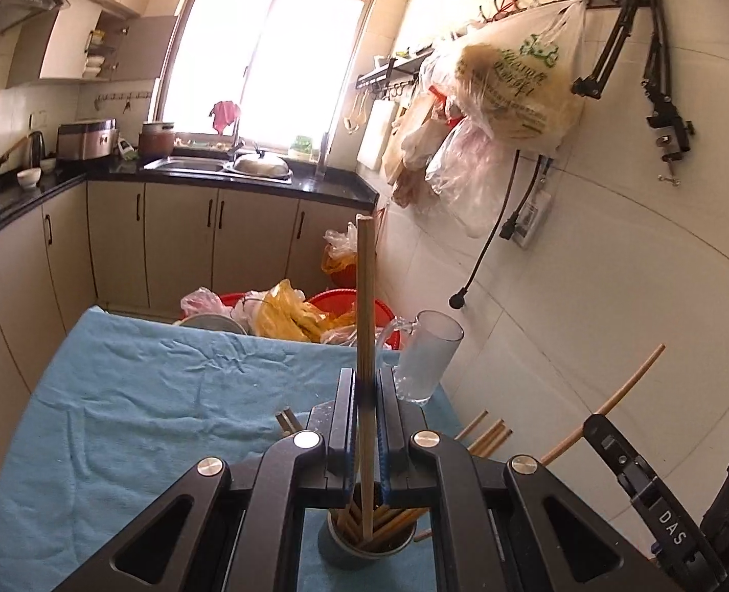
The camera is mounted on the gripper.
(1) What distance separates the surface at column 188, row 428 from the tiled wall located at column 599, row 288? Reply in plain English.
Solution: Around 24.4 inches.
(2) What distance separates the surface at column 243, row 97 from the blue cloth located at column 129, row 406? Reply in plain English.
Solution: Around 70.4 inches.
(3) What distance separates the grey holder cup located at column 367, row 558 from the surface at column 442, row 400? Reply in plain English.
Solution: Around 14.2 inches.
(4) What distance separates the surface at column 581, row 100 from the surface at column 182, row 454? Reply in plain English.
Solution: Around 31.7 inches.
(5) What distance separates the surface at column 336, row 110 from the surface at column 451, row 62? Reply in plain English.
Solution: Around 53.4 inches.
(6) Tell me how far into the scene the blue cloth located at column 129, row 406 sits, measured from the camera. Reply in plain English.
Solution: About 12.8 inches from the camera.
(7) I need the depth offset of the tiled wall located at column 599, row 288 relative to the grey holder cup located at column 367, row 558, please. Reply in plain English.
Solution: Around 6.9 inches deeper.
